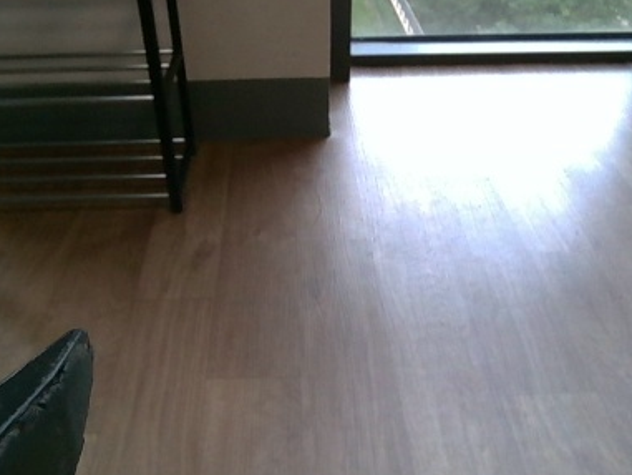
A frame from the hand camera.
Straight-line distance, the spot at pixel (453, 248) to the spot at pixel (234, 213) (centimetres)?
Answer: About 34.0 cm, straight-line.
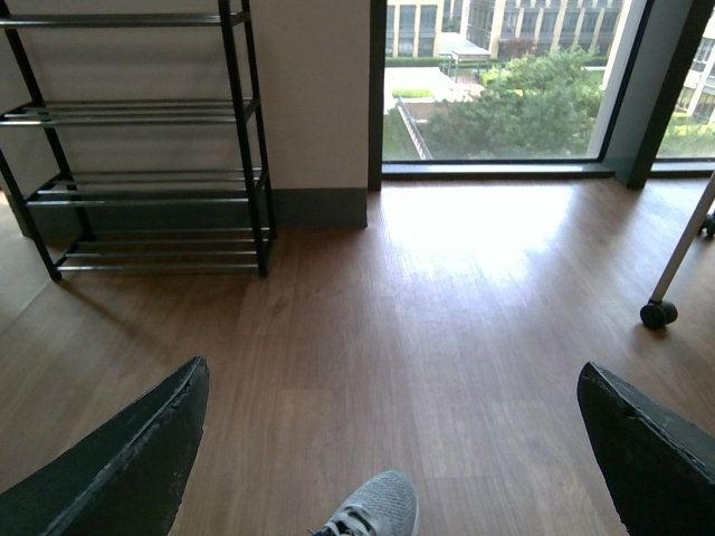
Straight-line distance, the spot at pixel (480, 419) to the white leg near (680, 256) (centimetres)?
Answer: About 49.6 cm, straight-line.
